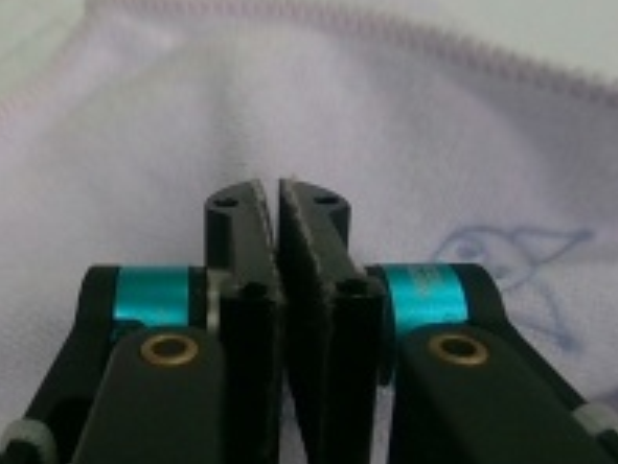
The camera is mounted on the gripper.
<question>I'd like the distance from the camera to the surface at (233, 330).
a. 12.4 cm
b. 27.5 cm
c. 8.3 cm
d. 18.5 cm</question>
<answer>c</answer>
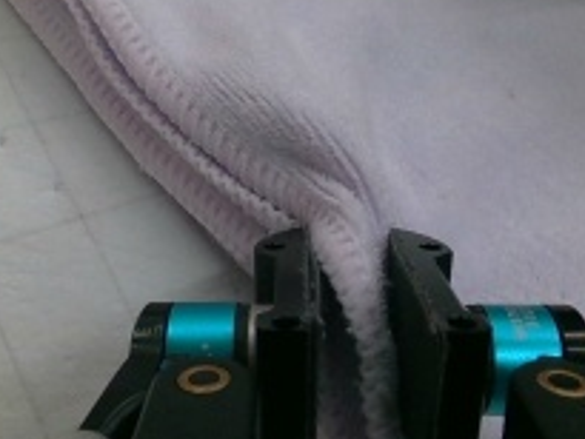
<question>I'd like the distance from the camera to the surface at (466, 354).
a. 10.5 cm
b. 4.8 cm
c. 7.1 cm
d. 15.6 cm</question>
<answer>c</answer>
